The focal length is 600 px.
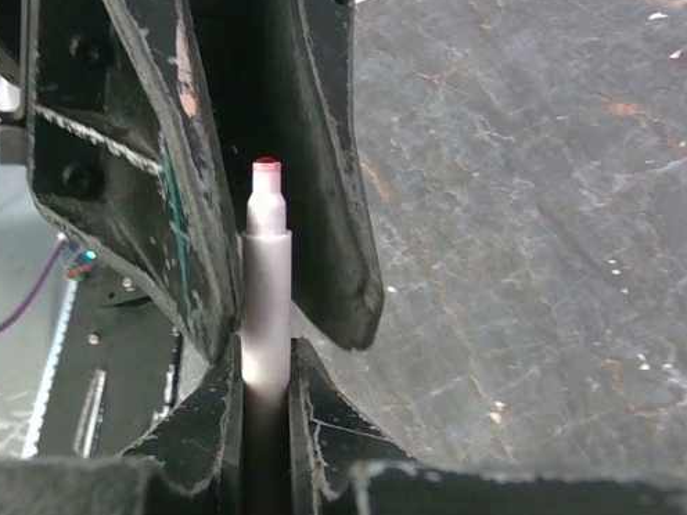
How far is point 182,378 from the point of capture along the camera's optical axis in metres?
0.418

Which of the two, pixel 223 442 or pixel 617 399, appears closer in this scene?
pixel 223 442

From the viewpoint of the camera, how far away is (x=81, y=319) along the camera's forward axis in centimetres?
48.8

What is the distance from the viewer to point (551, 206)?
1.322 feet

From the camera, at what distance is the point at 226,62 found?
5.95 inches

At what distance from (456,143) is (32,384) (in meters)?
0.389

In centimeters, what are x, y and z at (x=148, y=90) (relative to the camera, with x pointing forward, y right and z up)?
(10.6, -3.5, 3.0)

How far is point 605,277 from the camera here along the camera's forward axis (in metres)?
0.361

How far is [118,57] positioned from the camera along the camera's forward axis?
134mm

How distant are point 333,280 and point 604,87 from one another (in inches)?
15.70

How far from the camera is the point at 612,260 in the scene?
1.201 feet

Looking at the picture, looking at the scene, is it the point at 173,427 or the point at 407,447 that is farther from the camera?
the point at 407,447

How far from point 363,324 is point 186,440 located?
42 millimetres

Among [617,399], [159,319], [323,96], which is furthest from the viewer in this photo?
[159,319]

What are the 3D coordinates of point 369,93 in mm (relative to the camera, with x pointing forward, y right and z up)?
(539, 21, 144)

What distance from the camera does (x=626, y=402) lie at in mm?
316

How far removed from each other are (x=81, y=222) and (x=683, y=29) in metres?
0.466

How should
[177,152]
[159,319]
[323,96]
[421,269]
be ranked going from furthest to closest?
1. [159,319]
2. [421,269]
3. [323,96]
4. [177,152]

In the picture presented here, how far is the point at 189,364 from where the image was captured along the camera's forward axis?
0.425 m

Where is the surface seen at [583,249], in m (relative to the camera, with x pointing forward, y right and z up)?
(0.376, 0.142, 0.004)

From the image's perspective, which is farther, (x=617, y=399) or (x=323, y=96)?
(x=617, y=399)

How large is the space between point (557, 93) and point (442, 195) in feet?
0.382

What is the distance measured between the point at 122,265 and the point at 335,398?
0.056 m
